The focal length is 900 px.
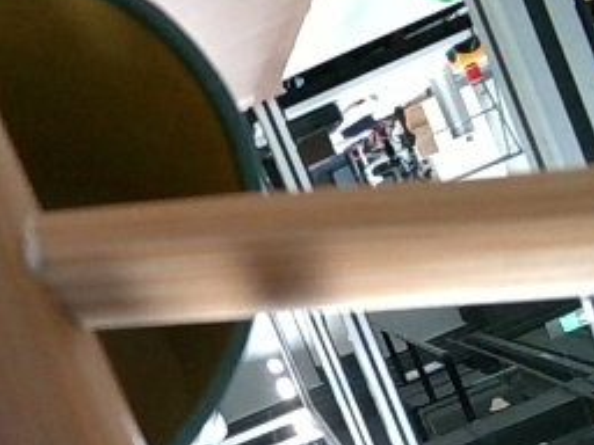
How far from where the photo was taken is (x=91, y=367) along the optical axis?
0.238 feet

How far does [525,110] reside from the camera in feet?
1.743

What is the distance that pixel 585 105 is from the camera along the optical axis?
0.522m

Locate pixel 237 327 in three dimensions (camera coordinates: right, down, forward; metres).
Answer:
(-0.008, 0.014, 0.114)

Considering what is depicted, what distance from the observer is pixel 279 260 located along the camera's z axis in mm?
72

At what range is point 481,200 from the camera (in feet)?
0.239

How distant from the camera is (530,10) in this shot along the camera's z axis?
0.522 metres

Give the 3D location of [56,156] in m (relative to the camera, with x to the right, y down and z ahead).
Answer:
(-0.035, -0.010, 0.131)

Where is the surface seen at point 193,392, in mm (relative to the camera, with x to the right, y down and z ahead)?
(-14, 23, 117)

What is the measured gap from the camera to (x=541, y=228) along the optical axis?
0.072m

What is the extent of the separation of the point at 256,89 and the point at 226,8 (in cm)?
59.7

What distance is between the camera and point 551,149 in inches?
20.62

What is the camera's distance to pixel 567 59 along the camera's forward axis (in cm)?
52.2
